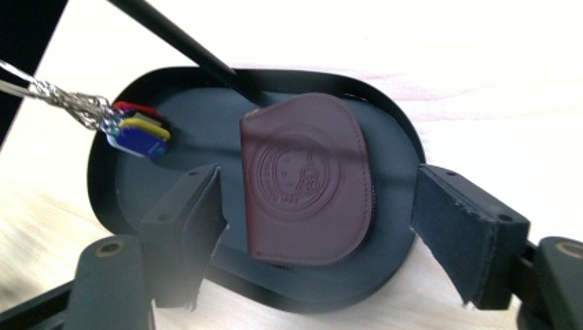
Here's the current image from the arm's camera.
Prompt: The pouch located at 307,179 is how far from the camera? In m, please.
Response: 0.185 meters

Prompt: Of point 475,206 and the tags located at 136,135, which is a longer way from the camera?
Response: the tags located at 136,135

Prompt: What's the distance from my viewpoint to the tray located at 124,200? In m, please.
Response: 0.290 meters

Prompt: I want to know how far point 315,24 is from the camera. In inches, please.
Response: 9.8 inches

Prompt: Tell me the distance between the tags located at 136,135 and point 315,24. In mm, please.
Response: 176 millimeters

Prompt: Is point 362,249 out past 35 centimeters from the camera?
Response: no

